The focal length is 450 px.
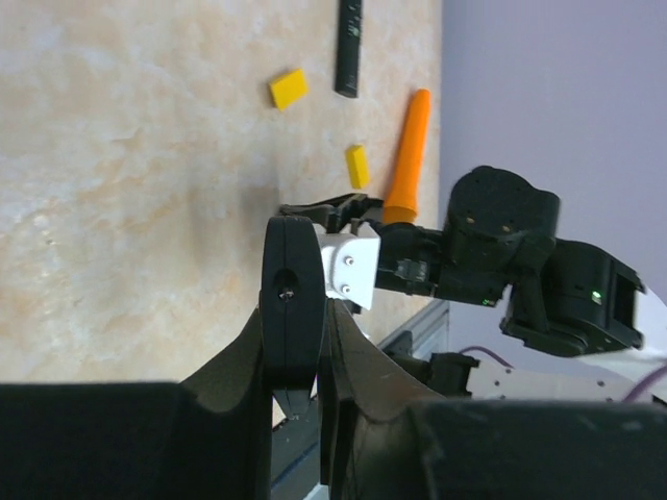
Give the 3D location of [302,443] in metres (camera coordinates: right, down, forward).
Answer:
(-0.037, 0.229, 0.531)

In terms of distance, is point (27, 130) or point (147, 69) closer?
point (27, 130)

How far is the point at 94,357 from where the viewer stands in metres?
0.301

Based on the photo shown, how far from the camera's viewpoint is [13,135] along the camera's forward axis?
0.244 meters

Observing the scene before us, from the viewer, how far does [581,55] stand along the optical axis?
2.471 feet

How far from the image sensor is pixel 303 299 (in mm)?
96

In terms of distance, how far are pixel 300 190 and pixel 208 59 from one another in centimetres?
16.9

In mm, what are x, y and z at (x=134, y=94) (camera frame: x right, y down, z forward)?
(-140, -110, 308)

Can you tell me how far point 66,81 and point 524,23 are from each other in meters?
0.767

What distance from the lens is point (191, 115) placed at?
35.2cm

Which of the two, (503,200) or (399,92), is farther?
(399,92)

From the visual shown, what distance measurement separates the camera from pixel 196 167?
361 mm

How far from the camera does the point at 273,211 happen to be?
17.79 inches

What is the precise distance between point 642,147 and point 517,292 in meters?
0.561

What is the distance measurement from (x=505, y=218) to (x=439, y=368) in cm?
38.2

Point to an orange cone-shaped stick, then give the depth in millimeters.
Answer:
(404, 156), 669 millimeters

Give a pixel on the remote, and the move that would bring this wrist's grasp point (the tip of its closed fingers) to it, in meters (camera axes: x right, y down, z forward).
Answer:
(348, 50), offset (0.027, -0.251, 0.374)

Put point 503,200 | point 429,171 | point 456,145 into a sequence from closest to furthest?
1. point 503,200
2. point 429,171
3. point 456,145

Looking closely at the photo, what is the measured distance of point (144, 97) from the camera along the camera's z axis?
12.39 inches
